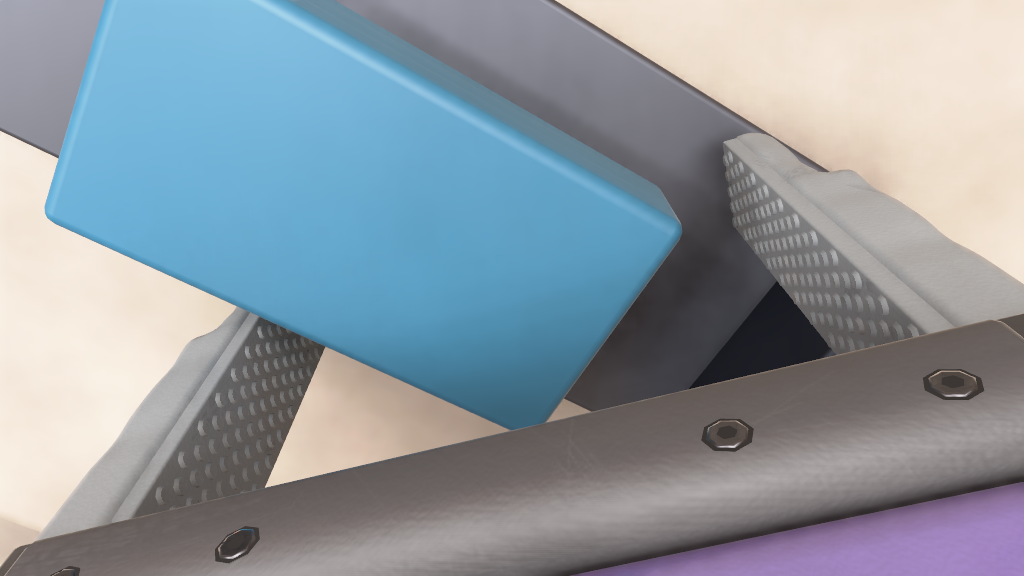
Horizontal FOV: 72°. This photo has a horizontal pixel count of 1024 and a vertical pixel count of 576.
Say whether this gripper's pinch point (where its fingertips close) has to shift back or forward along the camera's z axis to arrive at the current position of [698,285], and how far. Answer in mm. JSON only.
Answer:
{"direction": "forward", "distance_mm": 23}

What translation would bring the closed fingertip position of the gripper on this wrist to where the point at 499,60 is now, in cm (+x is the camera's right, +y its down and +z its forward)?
(-0.4, -4.5, -0.6)

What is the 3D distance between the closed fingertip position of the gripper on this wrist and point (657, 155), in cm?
4.5

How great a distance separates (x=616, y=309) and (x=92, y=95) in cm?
10.4

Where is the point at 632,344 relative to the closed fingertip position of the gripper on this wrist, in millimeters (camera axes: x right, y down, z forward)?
(36, 29, 32)

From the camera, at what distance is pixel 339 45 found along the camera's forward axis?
12.1cm

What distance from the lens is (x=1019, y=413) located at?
60mm

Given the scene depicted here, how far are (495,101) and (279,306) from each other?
0.060 m

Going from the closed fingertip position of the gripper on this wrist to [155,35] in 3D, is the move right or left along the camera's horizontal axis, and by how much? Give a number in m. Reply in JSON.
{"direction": "left", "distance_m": 0.061}

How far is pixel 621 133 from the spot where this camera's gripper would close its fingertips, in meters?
0.040

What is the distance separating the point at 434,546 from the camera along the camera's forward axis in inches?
2.56

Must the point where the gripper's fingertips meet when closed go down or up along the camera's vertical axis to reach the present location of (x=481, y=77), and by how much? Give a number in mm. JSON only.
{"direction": "up", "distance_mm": 41}

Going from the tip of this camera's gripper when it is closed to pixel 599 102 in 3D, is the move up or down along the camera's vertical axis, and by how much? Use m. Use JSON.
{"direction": "up", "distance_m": 0.036}

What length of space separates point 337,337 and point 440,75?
57 mm

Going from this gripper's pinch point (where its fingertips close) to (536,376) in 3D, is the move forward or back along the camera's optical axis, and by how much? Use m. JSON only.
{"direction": "back", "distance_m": 0.034}

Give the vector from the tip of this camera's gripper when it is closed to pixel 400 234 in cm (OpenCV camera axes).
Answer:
(-2.2, 0.2, -4.9)

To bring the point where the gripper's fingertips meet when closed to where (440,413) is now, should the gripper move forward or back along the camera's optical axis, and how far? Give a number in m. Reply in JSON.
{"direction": "forward", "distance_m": 0.045}

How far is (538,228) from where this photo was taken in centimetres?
13.6

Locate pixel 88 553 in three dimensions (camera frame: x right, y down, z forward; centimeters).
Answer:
(-4.7, 2.9, 7.8)

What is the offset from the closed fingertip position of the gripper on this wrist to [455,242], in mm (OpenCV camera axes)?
(-12, 3, -48)
